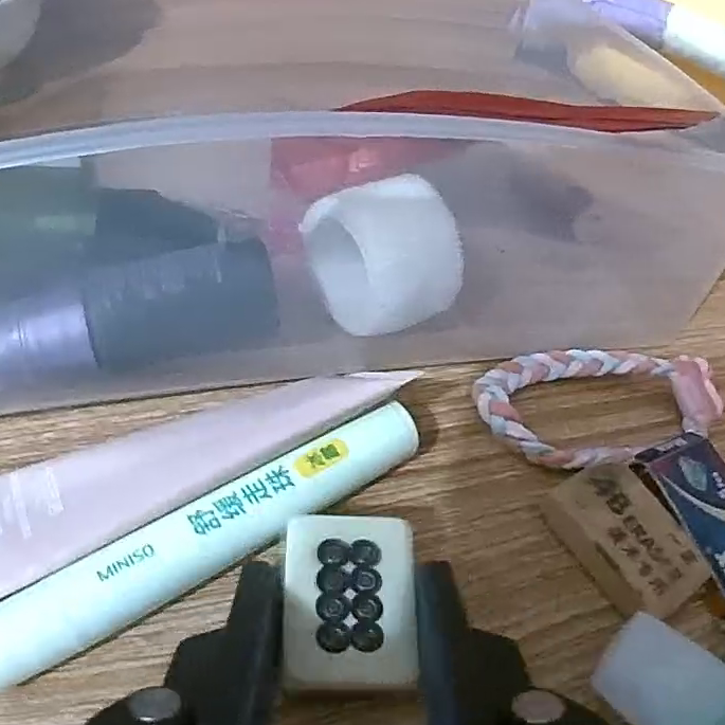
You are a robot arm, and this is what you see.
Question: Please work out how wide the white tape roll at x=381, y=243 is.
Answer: Approximately 3.3 cm.

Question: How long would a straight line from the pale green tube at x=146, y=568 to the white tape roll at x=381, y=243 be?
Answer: Approximately 8.1 cm.

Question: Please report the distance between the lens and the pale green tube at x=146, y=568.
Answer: Approximately 11.6 cm.

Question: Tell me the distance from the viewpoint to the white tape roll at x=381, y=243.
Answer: Approximately 13.3 cm.

